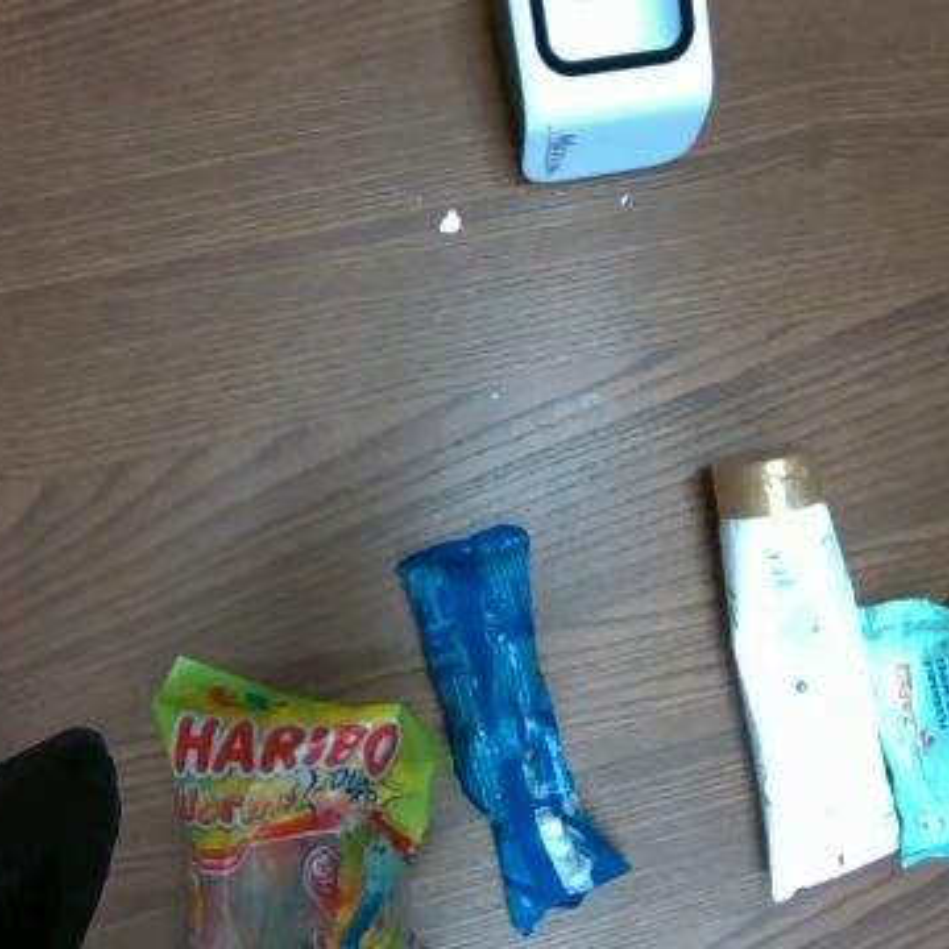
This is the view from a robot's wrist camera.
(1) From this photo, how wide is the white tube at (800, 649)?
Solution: Best guess: 6.1 cm.
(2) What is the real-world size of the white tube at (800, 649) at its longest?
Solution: It's 21.0 cm long.
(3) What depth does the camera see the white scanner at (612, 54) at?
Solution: Looks like 37.4 cm.
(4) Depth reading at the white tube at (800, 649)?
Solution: Approximately 39.9 cm.
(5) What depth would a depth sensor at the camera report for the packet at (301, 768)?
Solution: Maybe 35.8 cm.
